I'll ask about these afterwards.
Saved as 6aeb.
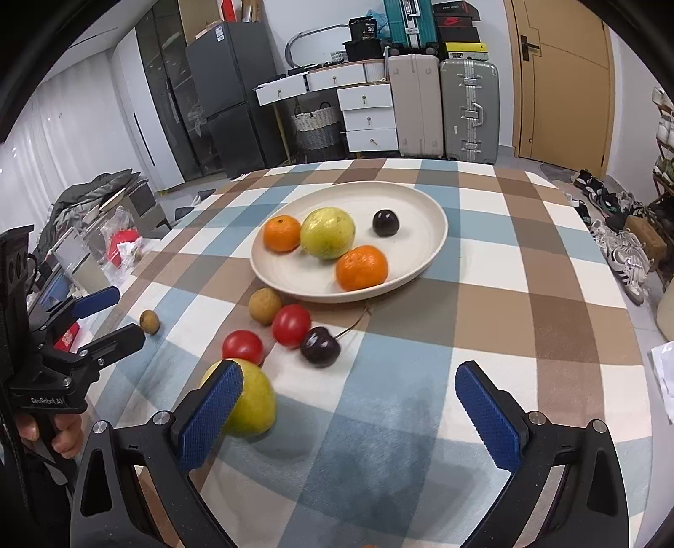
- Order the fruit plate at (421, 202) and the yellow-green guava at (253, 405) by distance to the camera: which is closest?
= yellow-green guava
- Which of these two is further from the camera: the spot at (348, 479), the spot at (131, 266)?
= spot at (131, 266)
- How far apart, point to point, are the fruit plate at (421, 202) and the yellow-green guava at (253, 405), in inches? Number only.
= 10.8
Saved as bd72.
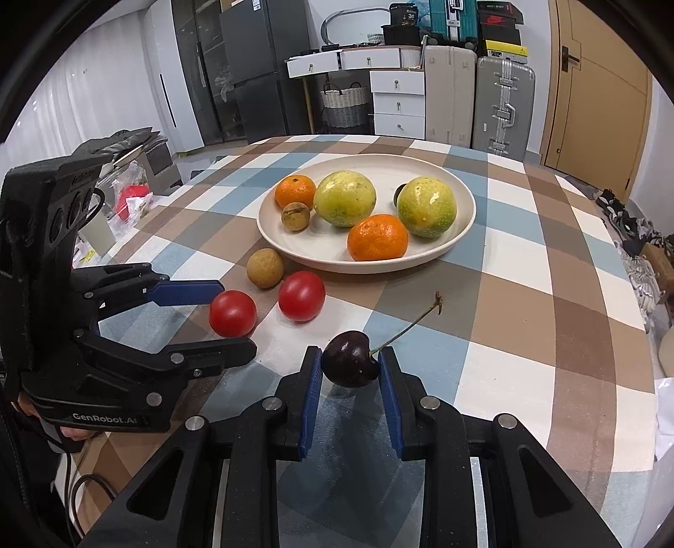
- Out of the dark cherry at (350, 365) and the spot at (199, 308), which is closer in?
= dark cherry at (350, 365)
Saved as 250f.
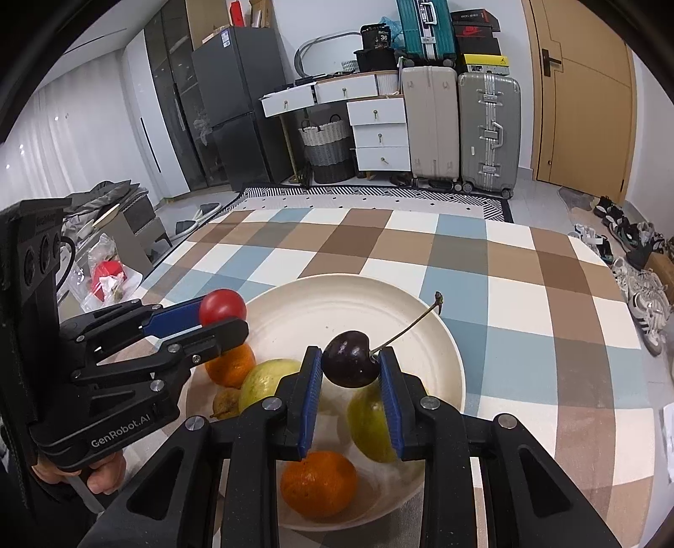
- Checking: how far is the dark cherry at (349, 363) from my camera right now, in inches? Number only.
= 4.7
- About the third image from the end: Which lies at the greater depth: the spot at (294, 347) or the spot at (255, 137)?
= spot at (255, 137)
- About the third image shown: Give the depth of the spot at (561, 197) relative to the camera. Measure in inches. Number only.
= 53.0
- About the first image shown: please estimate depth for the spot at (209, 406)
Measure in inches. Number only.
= 3.0
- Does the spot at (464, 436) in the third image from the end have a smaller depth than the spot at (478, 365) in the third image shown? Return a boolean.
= True
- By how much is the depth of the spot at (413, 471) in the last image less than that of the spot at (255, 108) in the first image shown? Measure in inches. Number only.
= 59.6
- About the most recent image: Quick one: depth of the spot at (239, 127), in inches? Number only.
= 65.9
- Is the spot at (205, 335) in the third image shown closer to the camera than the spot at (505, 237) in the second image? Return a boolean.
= True
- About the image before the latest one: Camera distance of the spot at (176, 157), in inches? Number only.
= 109.4
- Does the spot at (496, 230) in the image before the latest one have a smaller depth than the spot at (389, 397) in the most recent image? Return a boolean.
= False
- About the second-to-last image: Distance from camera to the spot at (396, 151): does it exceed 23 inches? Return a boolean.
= False
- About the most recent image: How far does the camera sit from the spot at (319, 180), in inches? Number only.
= 76.0
